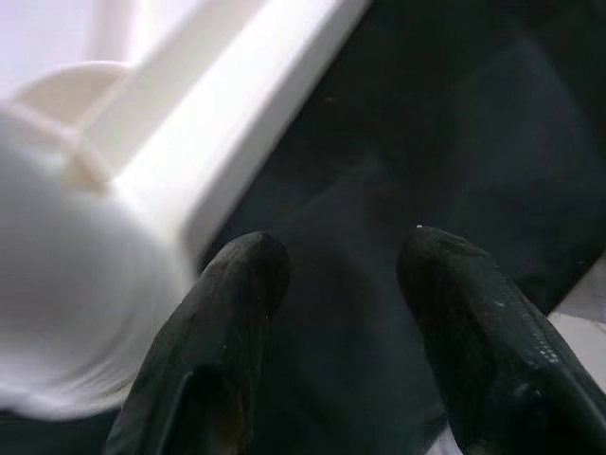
[request] i need the depth for the spot at pixel 460,313
[centimetres] No need to be exact. Answer in JSON.
[reply] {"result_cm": 7}
[request] i need the depth for the spot at pixel 522,364
[centimetres] No need to be exact. Answer in JSON.
[reply] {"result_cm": 6}
[request] i need the depth for the spot at pixel 447,321
[centimetres] No need to be exact. Answer in JSON.
[reply] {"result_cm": 7}
[request] i need the depth for the spot at pixel 445,403
[centimetres] No need to be exact. Answer in JSON.
[reply] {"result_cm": 7}
